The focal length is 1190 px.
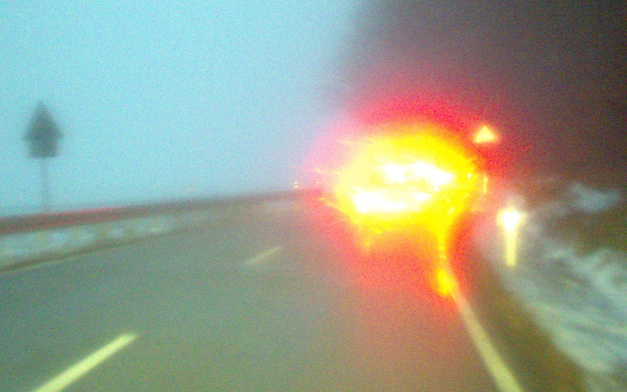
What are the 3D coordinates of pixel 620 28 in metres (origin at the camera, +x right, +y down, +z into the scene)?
(5.30, -2.88, 20.57)

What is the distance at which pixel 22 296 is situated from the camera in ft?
46.2

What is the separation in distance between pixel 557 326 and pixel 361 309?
8.66 feet

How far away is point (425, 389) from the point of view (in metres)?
8.24

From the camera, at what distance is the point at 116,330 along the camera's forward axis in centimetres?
1100

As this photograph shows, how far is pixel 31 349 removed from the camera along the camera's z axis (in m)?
9.85

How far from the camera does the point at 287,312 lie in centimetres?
1247

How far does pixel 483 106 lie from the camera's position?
4234 cm

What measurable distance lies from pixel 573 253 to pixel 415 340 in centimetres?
1148

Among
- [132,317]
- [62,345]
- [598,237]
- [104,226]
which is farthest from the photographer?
[104,226]

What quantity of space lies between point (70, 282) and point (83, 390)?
769 cm

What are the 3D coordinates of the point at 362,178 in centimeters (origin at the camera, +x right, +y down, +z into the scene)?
(115, -40, 2802)

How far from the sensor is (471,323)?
37.9 feet

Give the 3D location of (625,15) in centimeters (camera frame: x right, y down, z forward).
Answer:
(526, -303, 2005)

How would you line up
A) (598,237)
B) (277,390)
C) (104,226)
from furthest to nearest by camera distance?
1. (104,226)
2. (598,237)
3. (277,390)

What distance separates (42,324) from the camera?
1143 cm

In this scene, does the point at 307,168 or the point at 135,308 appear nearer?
the point at 135,308

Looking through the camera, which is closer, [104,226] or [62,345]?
[62,345]

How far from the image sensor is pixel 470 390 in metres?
8.18

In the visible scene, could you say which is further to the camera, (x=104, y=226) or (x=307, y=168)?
(x=307, y=168)

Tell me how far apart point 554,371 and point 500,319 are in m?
3.14

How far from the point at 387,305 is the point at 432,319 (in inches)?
38.4

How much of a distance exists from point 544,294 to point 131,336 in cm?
522
